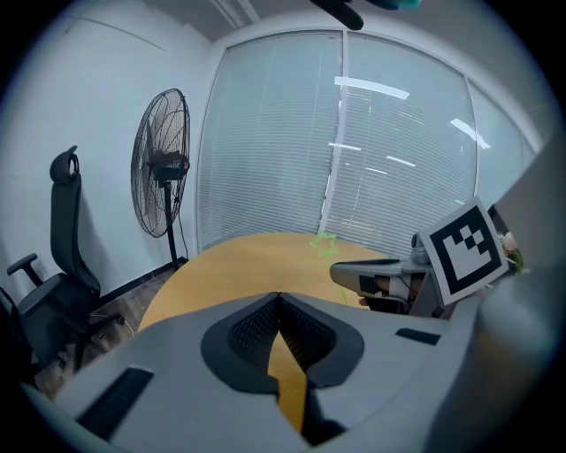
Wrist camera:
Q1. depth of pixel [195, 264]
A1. I'd say 0.336 meters.

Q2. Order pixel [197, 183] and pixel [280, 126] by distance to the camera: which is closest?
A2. Going with pixel [280, 126].

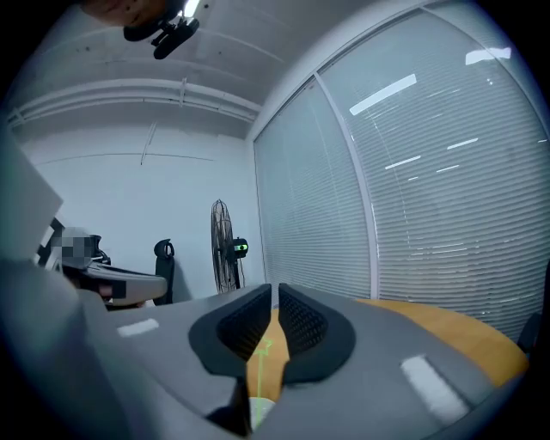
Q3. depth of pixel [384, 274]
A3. I'd say 0.516 meters.

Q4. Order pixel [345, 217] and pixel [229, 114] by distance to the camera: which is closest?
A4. Going with pixel [345, 217].

